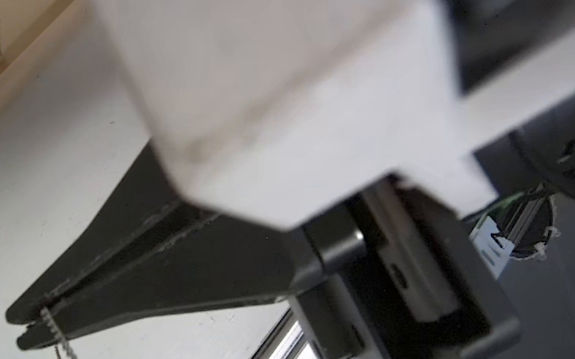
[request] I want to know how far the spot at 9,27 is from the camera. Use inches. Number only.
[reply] 14.2
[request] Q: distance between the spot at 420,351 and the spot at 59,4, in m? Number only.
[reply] 0.381
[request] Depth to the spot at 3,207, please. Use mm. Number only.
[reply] 325
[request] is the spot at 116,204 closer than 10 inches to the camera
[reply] Yes
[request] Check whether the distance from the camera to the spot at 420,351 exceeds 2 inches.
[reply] Yes
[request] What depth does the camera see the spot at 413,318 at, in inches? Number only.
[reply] 4.6
